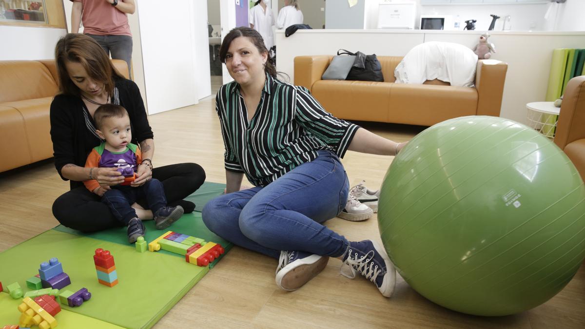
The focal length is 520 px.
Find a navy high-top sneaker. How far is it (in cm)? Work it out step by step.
Position in the image: (370, 265)
Edge pixels: (348, 246), (394, 284)
Size in the image = sqrt((394 - 348)^2 + (284 - 246)^2) = 60 px
Actual size ≈ 21.2 cm
Distance from the camera = focal length * actual size / size in the image = 520 * 21.2 / 60 = 183.7 cm
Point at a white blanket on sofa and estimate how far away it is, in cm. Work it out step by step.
Position in the image: (438, 64)
Edge pixels: (396, 67), (477, 63)
Size in the image = sqrt((477 - 396)^2 + (67 - 63)^2) = 81 px
Actual size ≈ 67.0 cm
Distance from the camera = focal length * actual size / size in the image = 520 * 67.0 / 81 = 430.1 cm
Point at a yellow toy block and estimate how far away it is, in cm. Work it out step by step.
Position in the image: (35, 315)
Edge pixels: (18, 305), (54, 326)
Size in the image = sqrt((54 - 18)^2 + (326 - 305)^2) = 42 px
Actual size ≈ 12.9 cm
Distance from the camera = focal length * actual size / size in the image = 520 * 12.9 / 42 = 159.7 cm
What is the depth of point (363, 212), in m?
2.320
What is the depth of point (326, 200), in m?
1.983
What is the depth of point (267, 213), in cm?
181.3
